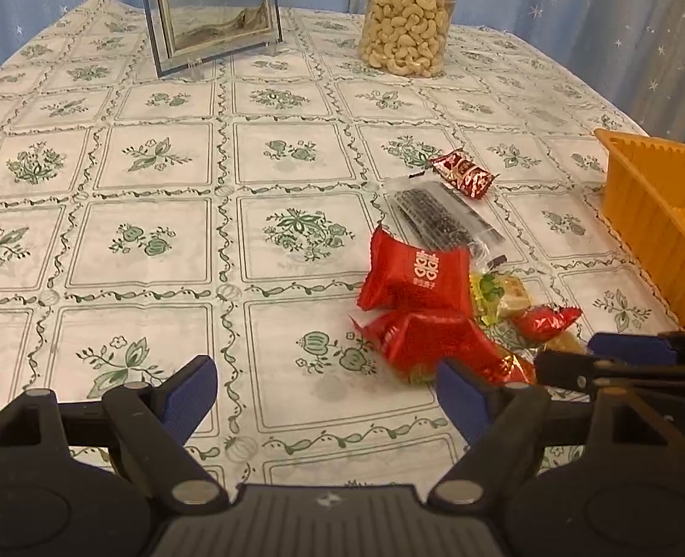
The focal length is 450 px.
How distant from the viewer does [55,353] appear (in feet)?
0.610

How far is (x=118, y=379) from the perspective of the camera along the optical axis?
185 mm

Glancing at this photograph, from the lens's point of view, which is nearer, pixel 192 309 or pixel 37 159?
pixel 192 309

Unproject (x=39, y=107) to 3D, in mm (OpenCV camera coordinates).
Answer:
(-278, -154, 324)

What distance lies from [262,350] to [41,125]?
288 mm

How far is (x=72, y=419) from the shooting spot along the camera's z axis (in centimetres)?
8.3

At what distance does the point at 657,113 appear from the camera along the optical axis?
1.031 meters

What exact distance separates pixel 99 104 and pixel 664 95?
137.9 cm

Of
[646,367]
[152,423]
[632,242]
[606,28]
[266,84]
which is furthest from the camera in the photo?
[606,28]

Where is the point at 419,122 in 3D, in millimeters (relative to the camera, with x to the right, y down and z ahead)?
(70, -138, 381)

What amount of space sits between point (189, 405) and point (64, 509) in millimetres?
65

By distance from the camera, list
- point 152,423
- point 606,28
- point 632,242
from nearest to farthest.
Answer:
point 152,423 < point 632,242 < point 606,28

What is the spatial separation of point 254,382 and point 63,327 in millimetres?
103

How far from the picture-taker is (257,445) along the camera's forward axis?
0.586ft

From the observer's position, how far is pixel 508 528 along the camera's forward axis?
5.2cm

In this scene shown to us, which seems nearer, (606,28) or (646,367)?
(646,367)

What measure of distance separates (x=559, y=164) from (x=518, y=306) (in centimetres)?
21.7

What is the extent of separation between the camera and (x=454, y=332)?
19.4 cm

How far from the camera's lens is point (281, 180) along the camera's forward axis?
0.990 ft

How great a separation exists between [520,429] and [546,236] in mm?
259

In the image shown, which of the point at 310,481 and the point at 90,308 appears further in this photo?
the point at 90,308

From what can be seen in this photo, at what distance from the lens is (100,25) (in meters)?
0.476

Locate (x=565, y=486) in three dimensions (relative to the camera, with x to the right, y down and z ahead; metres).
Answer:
(0.035, 0.033, 0.059)
